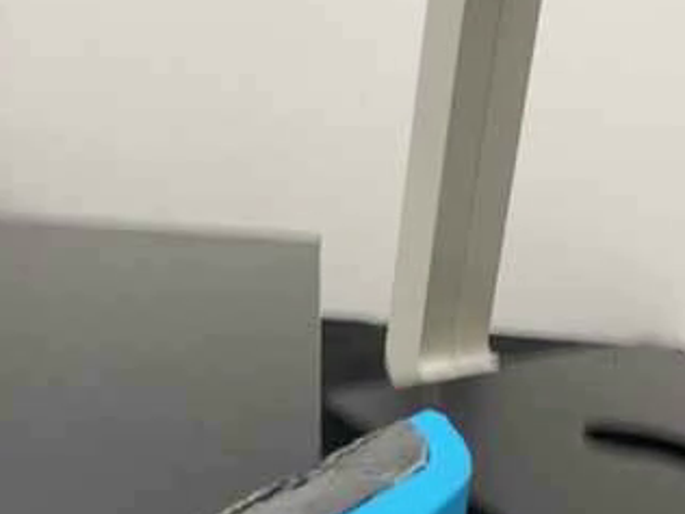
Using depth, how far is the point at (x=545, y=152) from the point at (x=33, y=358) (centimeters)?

73.0

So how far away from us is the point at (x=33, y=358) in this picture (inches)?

17.3

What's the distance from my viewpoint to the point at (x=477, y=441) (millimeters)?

300

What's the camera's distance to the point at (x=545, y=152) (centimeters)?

105.7

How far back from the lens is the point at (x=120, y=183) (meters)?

1.090

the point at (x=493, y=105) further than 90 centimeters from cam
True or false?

False.

